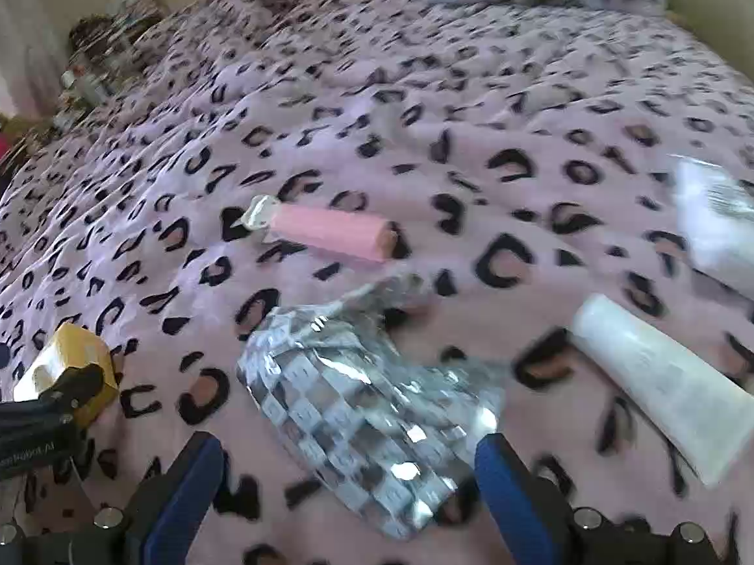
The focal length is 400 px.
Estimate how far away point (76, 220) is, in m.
0.427
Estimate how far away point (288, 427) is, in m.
0.171
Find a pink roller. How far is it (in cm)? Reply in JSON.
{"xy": [332, 233], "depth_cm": 23.6}
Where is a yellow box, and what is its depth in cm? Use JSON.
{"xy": [73, 346], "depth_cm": 21.8}
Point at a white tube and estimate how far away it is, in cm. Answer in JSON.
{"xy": [664, 382], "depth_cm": 12.9}
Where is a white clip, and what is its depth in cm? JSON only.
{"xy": [261, 213], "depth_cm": 26.6}
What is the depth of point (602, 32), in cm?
39.7
